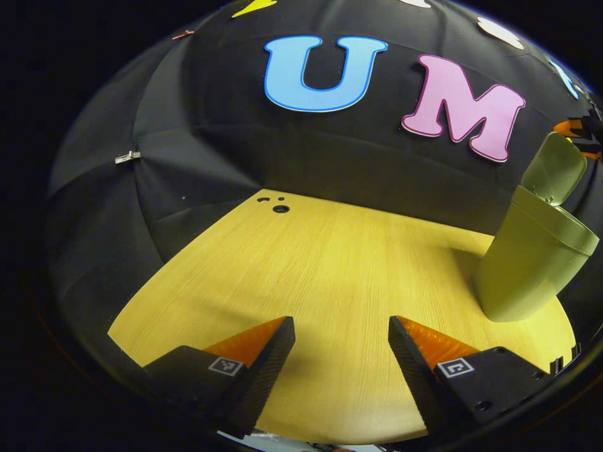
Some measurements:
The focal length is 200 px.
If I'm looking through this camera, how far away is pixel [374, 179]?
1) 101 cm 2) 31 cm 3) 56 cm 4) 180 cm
3)
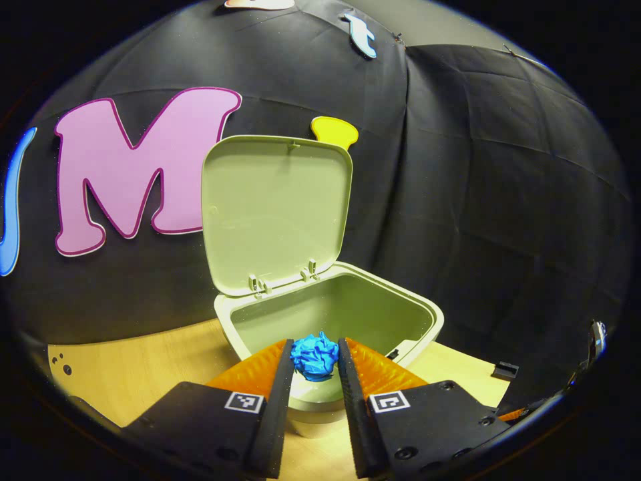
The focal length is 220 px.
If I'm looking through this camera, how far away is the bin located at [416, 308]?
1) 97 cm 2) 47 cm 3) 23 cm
3)
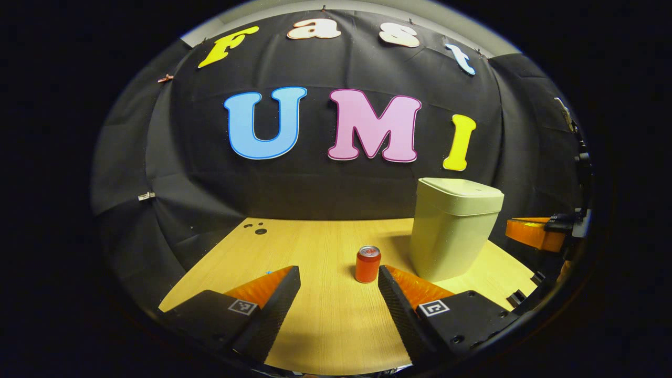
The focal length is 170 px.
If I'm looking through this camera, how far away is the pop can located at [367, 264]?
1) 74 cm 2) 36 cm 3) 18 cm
2)
